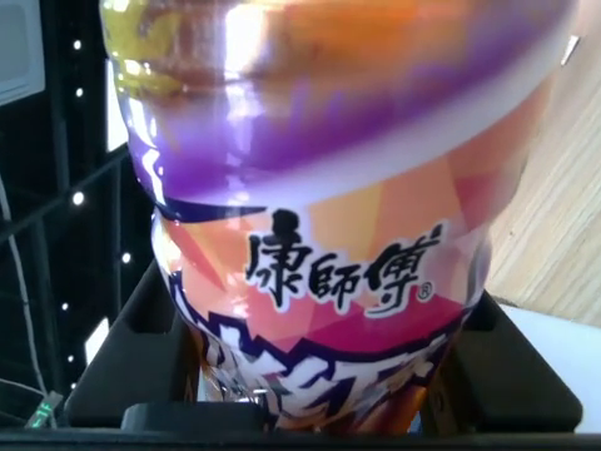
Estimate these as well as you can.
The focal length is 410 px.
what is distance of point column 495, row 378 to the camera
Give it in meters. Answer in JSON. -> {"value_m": 0.073}
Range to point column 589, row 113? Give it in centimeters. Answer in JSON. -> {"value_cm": 24.8}
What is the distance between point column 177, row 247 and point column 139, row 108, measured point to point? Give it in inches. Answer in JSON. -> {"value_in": 0.9}
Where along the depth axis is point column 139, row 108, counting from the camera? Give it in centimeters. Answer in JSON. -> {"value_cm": 5.7}
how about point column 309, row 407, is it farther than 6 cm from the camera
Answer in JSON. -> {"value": true}
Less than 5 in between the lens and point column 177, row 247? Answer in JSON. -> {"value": true}
